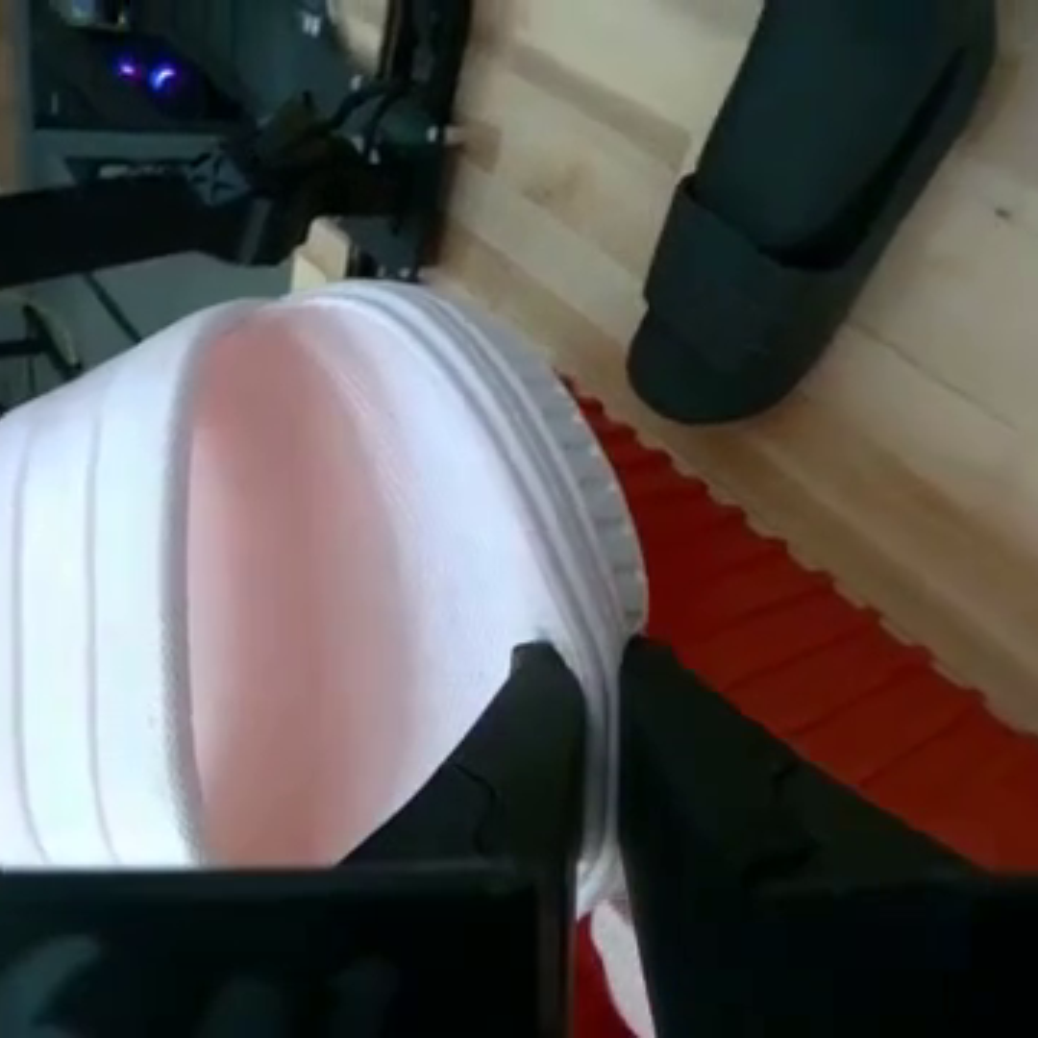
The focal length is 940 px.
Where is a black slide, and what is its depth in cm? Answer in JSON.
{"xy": [866, 70], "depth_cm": 38.0}
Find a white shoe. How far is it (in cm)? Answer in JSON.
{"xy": [289, 517], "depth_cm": 14.6}
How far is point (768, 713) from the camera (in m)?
0.366
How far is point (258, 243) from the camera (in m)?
0.603
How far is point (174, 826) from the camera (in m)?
0.112
